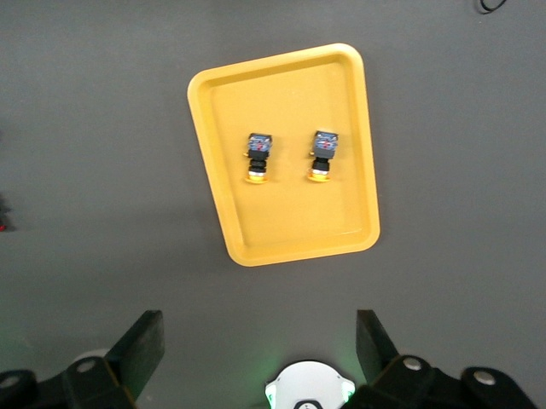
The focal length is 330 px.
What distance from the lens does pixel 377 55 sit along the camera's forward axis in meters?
0.499

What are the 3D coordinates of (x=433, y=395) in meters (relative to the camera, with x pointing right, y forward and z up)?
(0.046, 0.095, -0.055)

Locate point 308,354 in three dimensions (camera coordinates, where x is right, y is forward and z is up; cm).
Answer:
(6.9, 68.3, -30.8)

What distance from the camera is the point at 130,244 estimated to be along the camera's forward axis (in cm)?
62.4

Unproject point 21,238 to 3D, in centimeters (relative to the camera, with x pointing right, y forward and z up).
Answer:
(-49.0, 63.1, -6.3)

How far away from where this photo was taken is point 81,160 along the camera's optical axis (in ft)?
1.890

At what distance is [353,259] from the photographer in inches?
23.98

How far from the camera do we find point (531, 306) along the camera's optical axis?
0.620 m

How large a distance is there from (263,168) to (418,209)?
27.9 centimetres

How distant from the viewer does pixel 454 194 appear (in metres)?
0.560

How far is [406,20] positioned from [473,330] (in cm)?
57.8

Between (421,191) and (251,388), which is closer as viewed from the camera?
(421,191)

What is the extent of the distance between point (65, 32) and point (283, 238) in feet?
1.590

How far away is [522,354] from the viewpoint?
2.153 ft

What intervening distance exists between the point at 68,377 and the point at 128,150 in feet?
1.716

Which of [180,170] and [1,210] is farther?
[1,210]

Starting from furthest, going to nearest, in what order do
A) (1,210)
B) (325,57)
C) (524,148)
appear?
1. (1,210)
2. (524,148)
3. (325,57)

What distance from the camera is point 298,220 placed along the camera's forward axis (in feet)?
1.933

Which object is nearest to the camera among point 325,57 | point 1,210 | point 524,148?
point 325,57

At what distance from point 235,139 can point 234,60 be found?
0.401ft

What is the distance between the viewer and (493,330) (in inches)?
25.26

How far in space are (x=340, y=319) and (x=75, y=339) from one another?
0.564 metres

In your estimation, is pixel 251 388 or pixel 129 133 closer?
pixel 129 133
